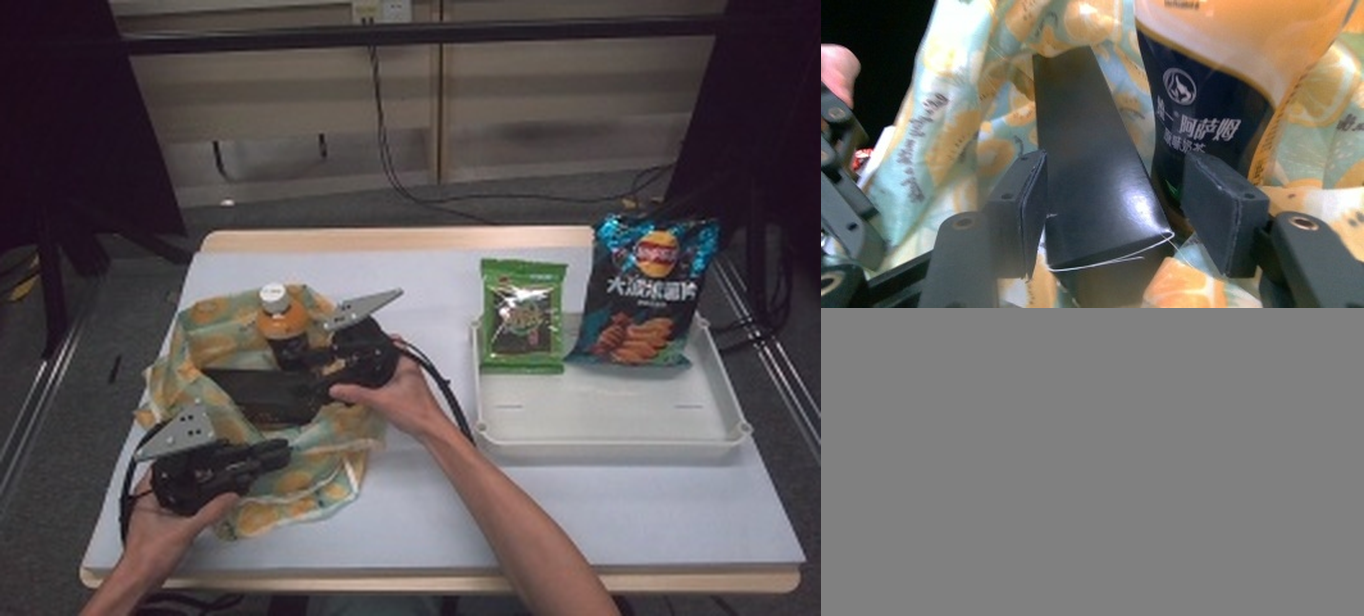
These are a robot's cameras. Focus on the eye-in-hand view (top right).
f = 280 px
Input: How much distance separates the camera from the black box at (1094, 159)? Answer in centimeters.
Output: It's roughly 13.1 centimeters from the lens.
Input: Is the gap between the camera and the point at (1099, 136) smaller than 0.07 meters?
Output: Nope
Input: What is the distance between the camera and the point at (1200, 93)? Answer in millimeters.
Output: Looks like 83 millimeters.
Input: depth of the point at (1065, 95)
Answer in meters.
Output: Approximately 0.166 meters.
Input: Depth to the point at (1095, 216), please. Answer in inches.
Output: I'd say 4.3 inches.
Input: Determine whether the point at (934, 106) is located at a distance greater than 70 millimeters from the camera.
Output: Yep
